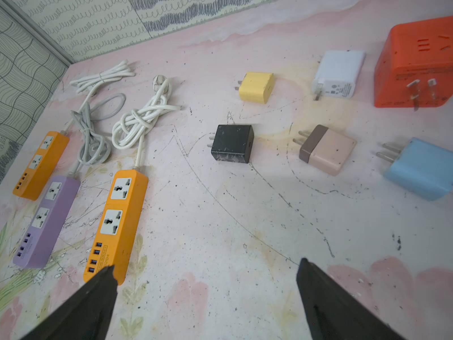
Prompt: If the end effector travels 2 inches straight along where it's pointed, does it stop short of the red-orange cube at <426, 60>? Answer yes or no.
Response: Yes.

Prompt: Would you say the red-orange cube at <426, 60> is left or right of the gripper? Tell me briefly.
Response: Hmm, right.

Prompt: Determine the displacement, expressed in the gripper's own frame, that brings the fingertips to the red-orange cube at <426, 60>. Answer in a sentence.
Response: It's 8.3 inches to the right, 3.6 inches up and 5.7 inches forward in the gripper's frame.

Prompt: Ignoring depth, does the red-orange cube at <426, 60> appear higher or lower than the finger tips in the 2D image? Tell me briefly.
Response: In the 2D image, the red-orange cube at <426, 60> appears higher than the finger tips.

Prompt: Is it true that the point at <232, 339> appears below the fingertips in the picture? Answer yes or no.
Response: Yes.

